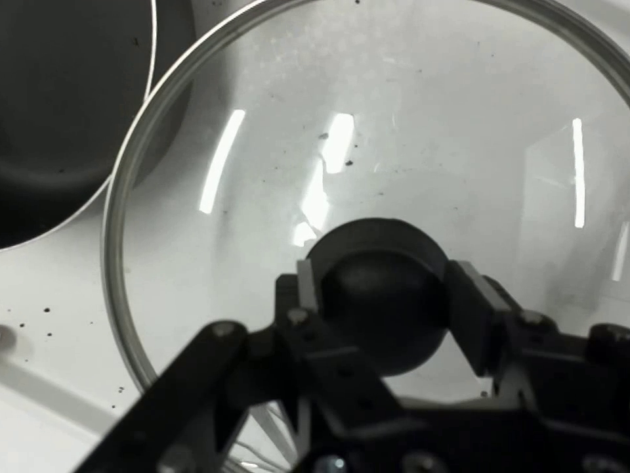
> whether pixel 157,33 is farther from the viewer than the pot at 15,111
no
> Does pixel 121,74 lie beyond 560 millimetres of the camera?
no
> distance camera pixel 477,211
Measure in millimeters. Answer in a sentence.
The range from the camera to pixel 477,211 is 340 millimetres.
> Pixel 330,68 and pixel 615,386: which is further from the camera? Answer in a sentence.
Measured from the camera, the farther of pixel 330,68 and pixel 615,386 is pixel 330,68.
